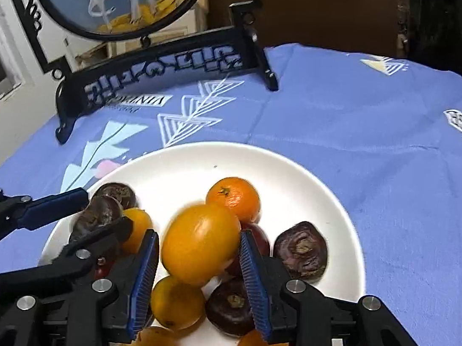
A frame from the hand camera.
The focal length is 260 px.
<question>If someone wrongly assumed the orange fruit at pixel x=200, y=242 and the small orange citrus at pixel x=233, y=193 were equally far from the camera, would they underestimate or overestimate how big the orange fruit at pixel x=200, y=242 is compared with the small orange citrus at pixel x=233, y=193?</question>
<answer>overestimate</answer>
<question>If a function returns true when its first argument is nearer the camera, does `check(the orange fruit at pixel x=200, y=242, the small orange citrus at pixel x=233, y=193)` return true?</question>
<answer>yes</answer>
